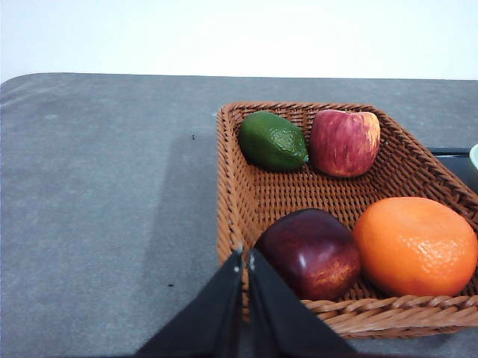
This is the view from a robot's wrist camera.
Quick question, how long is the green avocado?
8.1 centimetres
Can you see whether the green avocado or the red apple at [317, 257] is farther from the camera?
The green avocado
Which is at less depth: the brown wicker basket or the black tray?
The brown wicker basket
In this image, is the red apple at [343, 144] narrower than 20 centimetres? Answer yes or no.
Yes
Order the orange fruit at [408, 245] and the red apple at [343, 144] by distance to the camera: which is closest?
The orange fruit
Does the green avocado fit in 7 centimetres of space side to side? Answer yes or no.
Yes
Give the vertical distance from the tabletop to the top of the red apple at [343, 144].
8.1 centimetres
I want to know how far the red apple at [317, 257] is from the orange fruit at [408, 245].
5.8 centimetres
